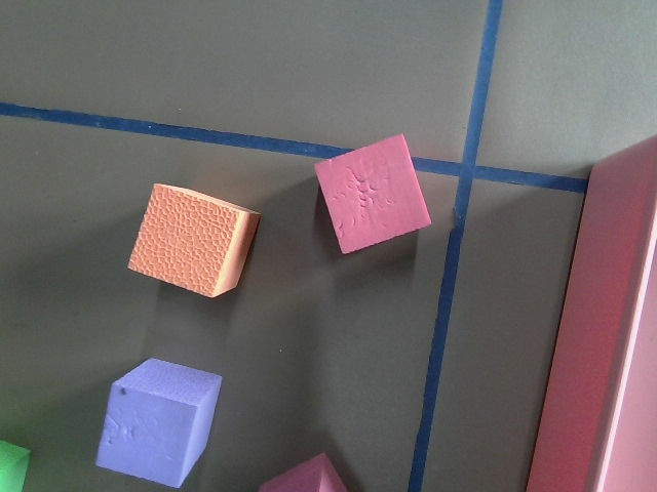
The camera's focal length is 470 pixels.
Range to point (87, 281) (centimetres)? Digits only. 37.7
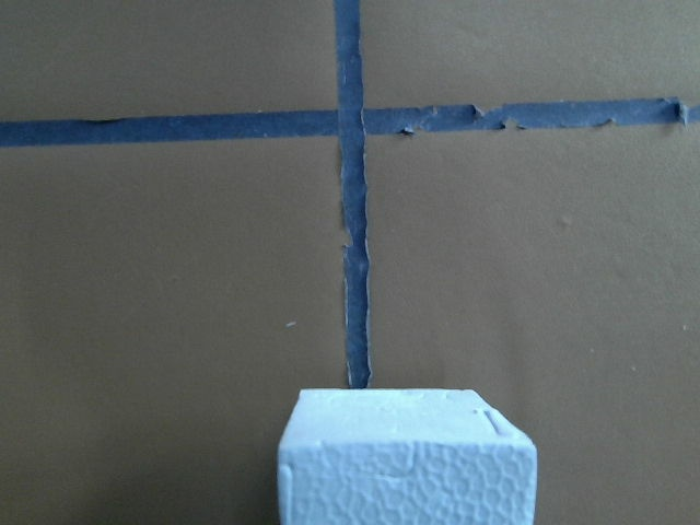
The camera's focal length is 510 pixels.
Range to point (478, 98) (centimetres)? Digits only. 19.4
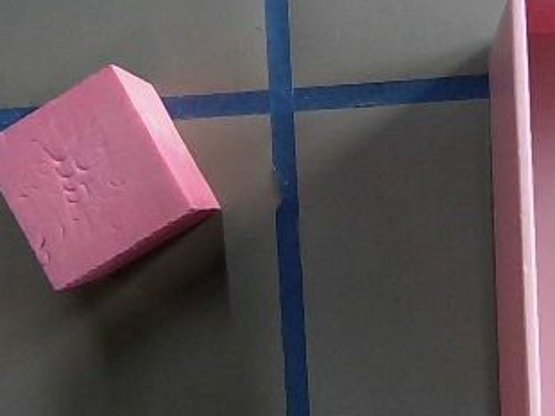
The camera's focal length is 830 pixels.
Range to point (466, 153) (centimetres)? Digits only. 34.6
